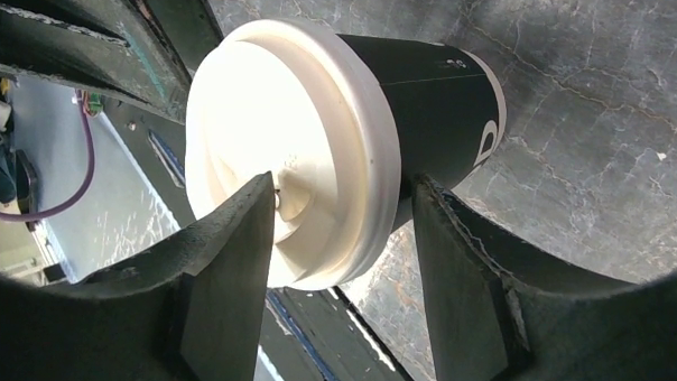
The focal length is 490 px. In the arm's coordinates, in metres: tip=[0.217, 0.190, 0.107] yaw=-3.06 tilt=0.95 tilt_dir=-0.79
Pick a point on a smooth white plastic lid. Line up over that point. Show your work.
Smooth white plastic lid: at (289, 115)
Spot straight below the gripper: (343, 182)
Gap right in the picture ≈ -0.004 m
Gap up in the picture ≈ 0.023 m
Picture right, in the arm's axes = (cos(yaw), sin(yaw)) = (cos(-3.06), sin(-3.06)) = (-0.997, -0.082)
Picture up, in the arm's axes = (-sin(yaw), cos(yaw)) = (0.082, -0.997)
Move = gap right × picture right + gap up × picture up = -0.004 × (-0.997, -0.082) + 0.023 × (0.082, -0.997) = (0.006, -0.023) m
Goal = tip + move = (0.217, 0.190) + (0.006, -0.023) = (0.223, 0.167) m
Length of the move = √(0.006² + (-0.023)²) = 0.024 m
Lined up before moving (within 0.02 m)? 0.024 ≥ 0.02, so no
